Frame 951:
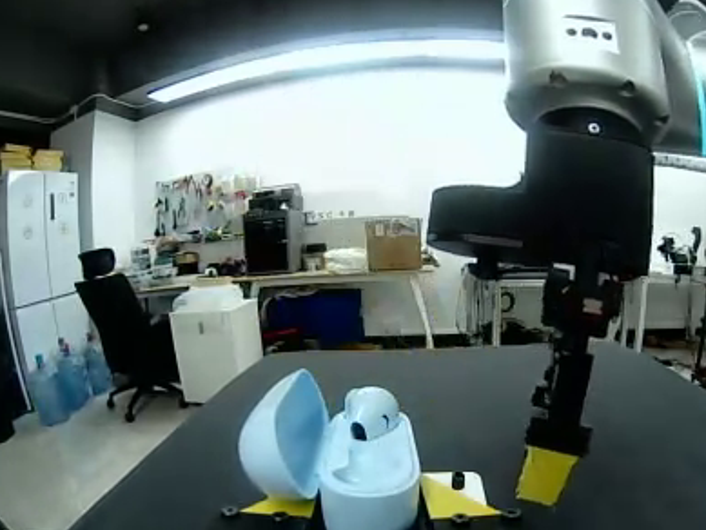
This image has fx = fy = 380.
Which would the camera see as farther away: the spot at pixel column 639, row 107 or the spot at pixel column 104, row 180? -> spot at pixel column 104, row 180
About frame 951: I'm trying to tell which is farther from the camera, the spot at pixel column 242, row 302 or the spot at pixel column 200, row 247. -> spot at pixel column 200, row 247
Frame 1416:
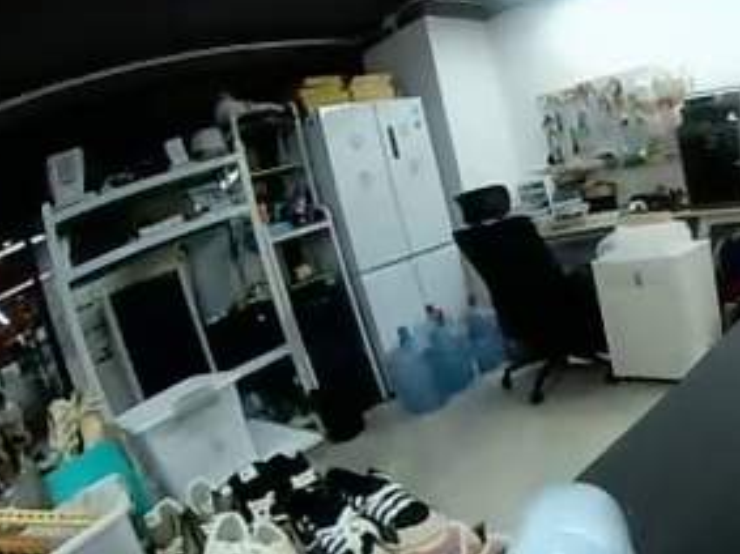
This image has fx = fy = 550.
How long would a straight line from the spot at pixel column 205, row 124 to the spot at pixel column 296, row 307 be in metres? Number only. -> 1.58
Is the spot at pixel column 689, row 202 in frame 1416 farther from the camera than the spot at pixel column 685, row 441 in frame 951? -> yep
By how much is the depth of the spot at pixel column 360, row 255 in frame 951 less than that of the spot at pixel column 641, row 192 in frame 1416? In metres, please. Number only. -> 0.66
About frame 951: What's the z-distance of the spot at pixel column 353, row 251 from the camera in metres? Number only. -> 2.64
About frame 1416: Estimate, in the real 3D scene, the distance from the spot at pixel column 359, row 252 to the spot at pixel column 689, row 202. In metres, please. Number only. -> 1.93
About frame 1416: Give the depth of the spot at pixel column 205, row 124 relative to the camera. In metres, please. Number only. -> 3.77
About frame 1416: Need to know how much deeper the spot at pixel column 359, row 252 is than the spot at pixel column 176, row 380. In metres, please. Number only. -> 0.62
